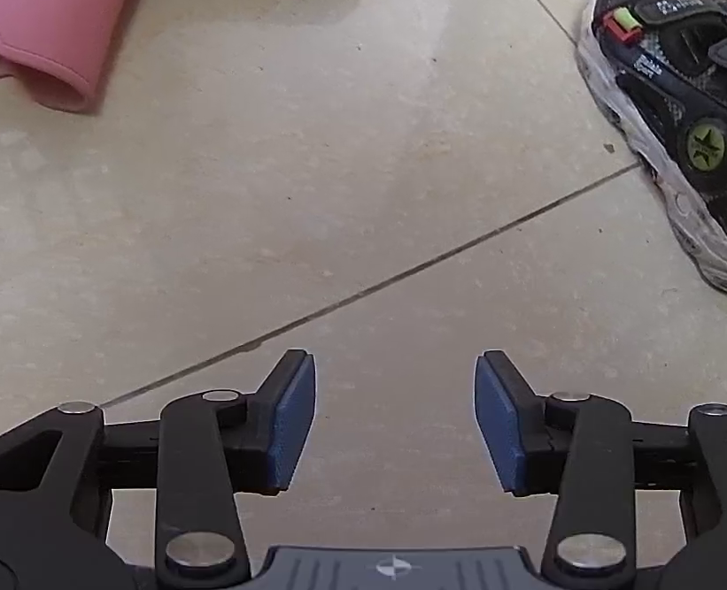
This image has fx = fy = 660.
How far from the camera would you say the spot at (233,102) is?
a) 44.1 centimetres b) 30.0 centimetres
b) 30.0 centimetres
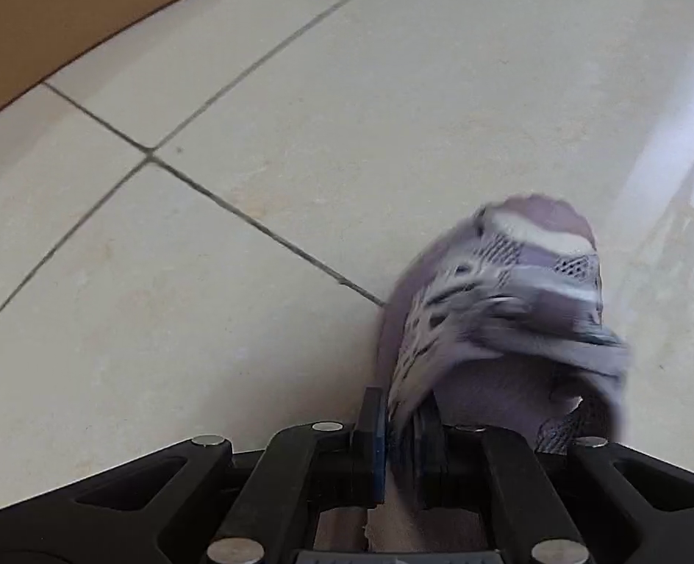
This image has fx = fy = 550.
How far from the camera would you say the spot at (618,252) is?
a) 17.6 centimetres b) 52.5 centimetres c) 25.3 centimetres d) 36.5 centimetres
c) 25.3 centimetres
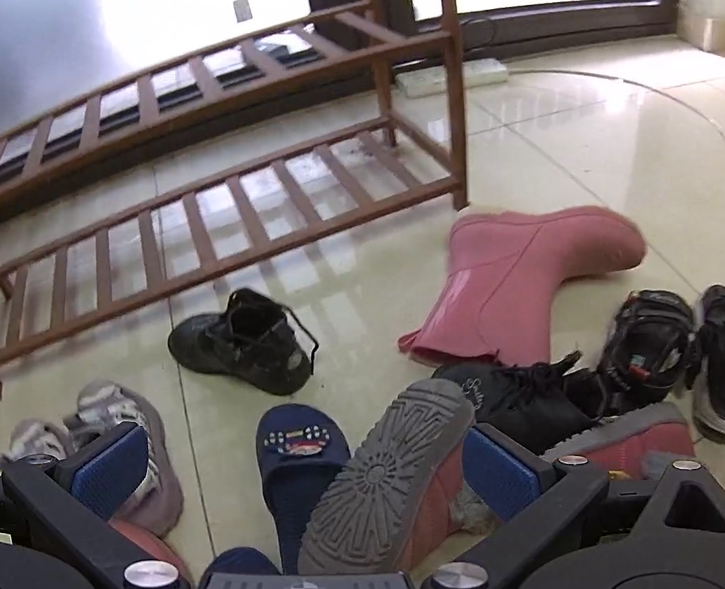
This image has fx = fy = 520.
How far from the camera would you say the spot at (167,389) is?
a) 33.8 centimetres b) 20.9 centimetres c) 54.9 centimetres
c) 54.9 centimetres
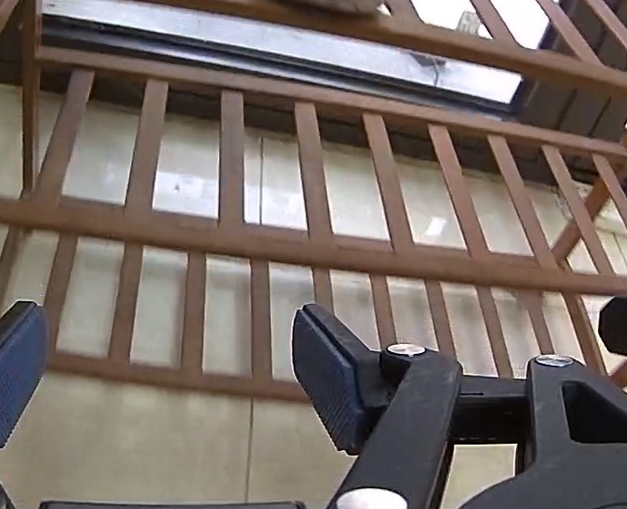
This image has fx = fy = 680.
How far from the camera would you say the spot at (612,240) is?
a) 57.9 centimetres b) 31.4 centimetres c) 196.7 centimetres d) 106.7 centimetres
d) 106.7 centimetres
